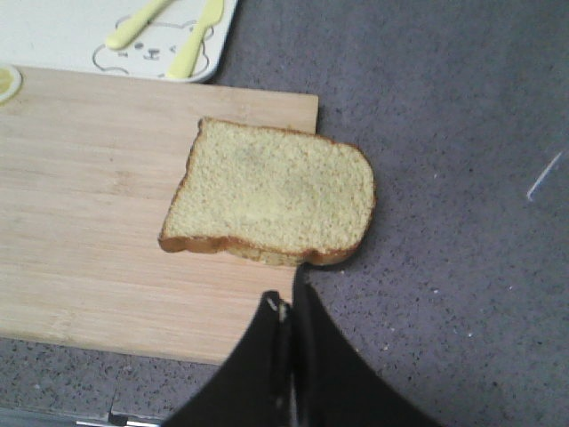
Seen from the camera, which is farther off, point <343, 364> or point <150, 84>? point <150, 84>
Seen from the camera, which is farther off, point <513, 118> or point <460, 358>? point <513, 118>
Seen from the camera, which is farther off, point <402, 296> or point <208, 36>? point <208, 36>
